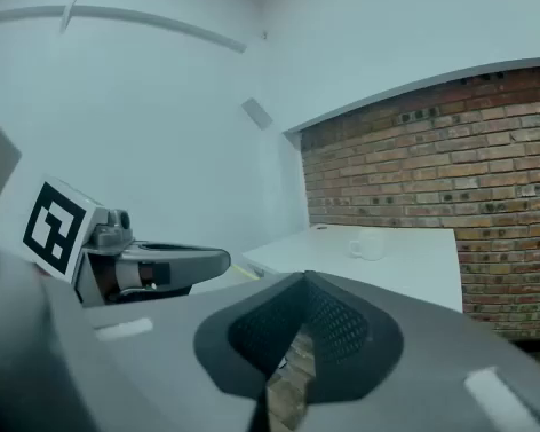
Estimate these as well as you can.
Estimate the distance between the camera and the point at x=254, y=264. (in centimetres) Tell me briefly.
The scene depth at the point at x=254, y=264 is 73.5 cm.

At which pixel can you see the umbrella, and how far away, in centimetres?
The camera can't see the umbrella from here.

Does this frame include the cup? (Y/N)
Y

